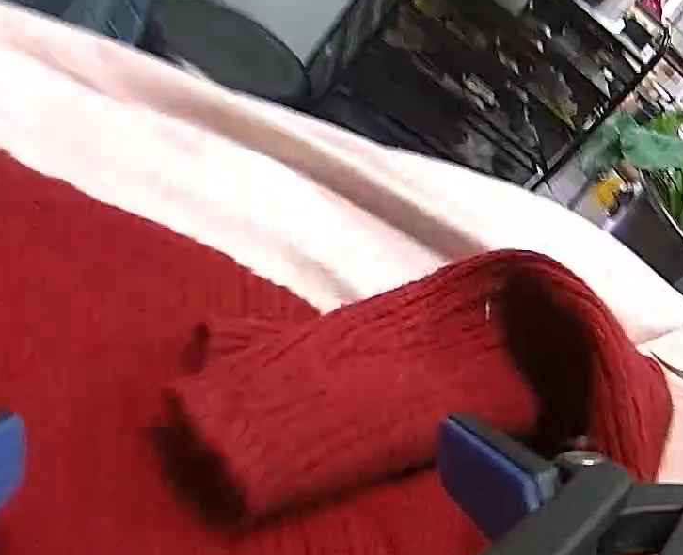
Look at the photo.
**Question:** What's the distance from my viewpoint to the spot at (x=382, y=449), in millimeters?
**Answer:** about 194mm

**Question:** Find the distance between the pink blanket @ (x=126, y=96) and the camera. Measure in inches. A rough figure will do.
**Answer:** about 13in

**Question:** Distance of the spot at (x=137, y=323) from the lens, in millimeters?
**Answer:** about 212mm

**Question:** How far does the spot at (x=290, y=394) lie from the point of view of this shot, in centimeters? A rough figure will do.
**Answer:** about 19cm

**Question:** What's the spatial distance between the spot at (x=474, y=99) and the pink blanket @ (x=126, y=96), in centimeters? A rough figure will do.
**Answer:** about 67cm

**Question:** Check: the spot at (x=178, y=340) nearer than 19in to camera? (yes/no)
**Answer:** yes

